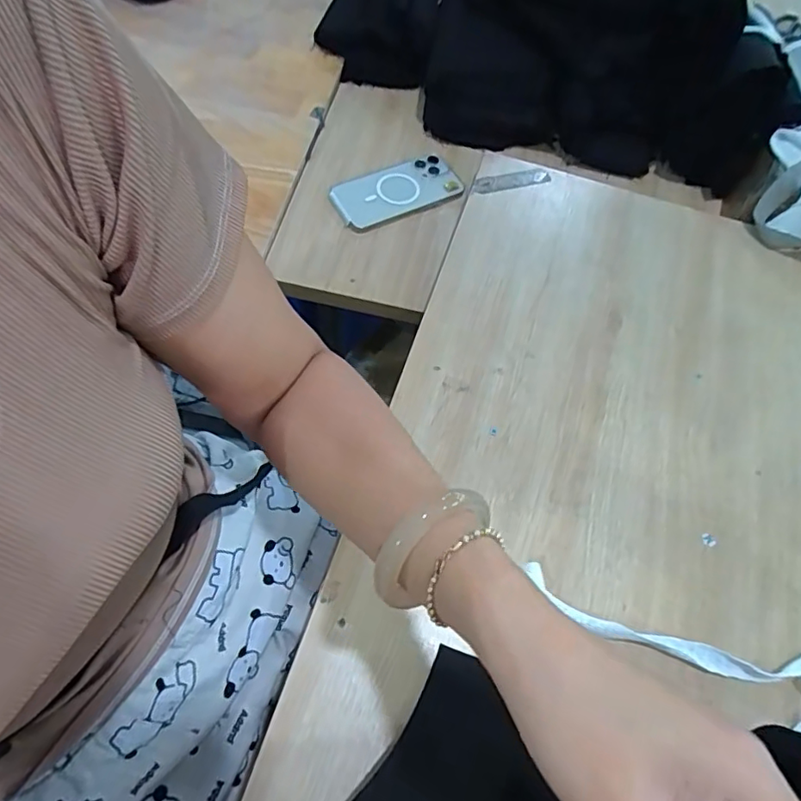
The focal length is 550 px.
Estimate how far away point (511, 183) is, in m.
0.665
